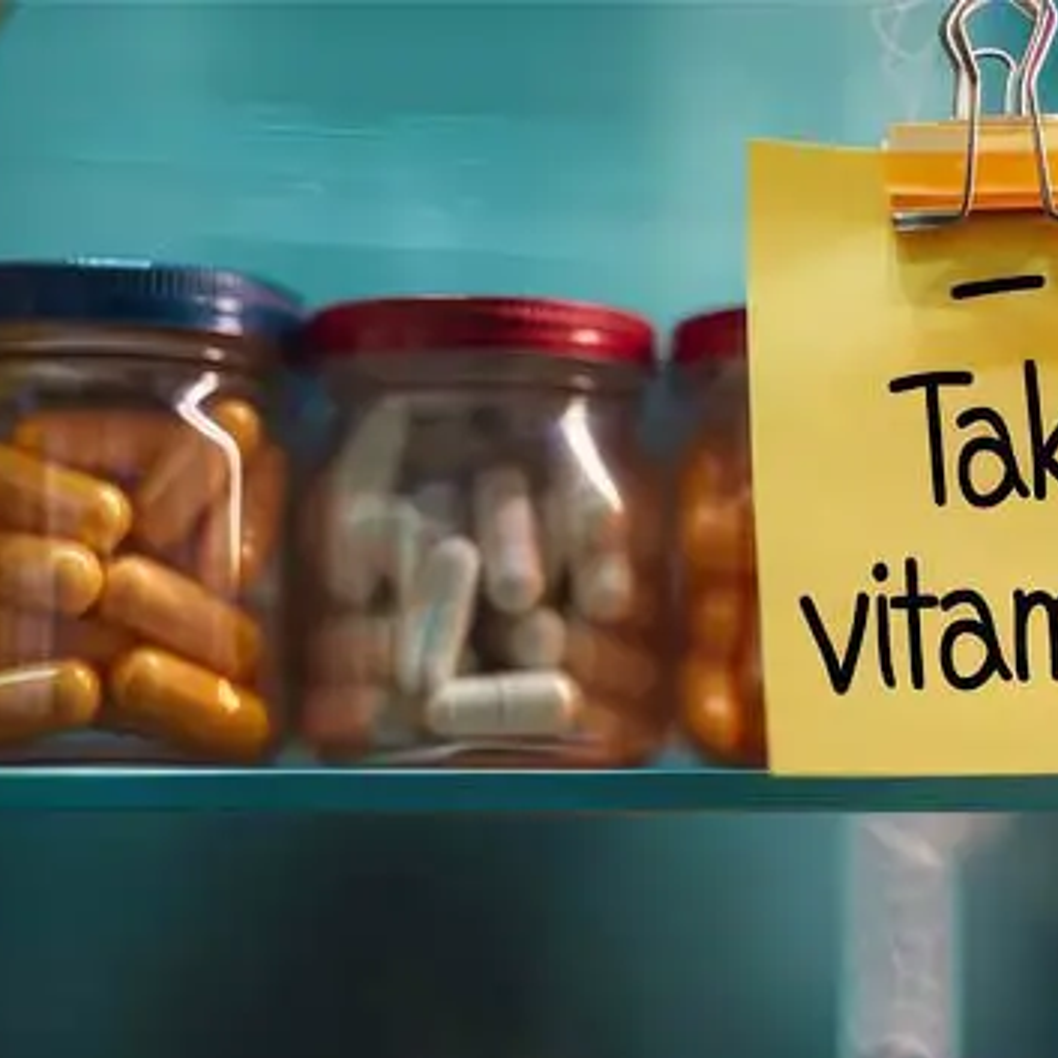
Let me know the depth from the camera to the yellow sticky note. 493 mm.
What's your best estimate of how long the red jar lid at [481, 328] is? 52 mm.
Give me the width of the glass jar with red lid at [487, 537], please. 53 mm.
